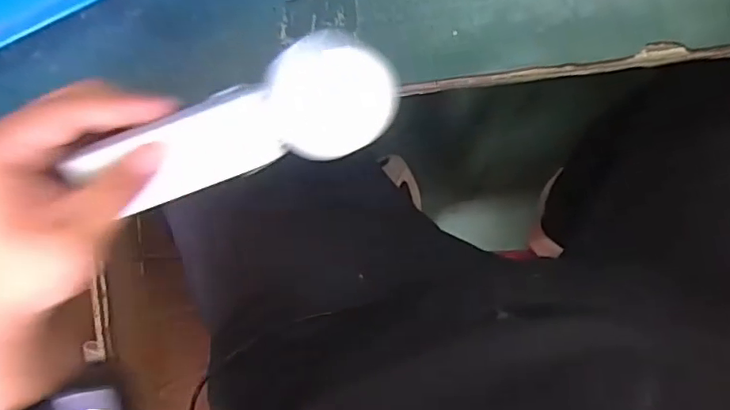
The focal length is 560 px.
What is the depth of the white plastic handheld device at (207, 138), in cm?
30.9
